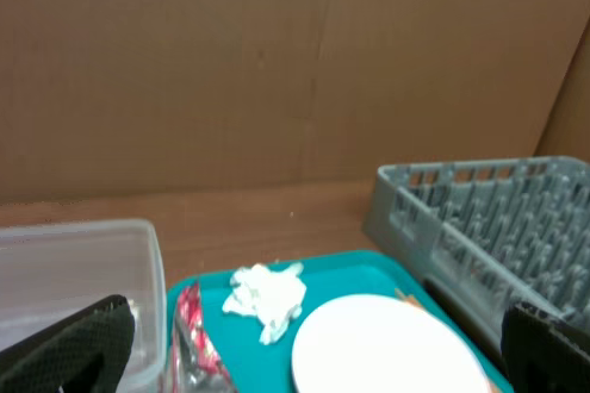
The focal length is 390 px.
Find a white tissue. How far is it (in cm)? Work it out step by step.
Position in the image: (266, 297)
Edge pixels: (240, 269), (297, 316)
Size in pixels = √((297 − 240)² + (316 − 269)²) = 74 px
Physical size ≈ 8.1 cm
Depth = focal length × physical size / size in pixels = 390 × 8.1 / 74 = 42.7 cm
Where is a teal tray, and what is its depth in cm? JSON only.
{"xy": [340, 274], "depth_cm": 51.3}
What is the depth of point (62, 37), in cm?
48.6
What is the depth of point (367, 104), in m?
0.72
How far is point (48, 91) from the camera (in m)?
0.51
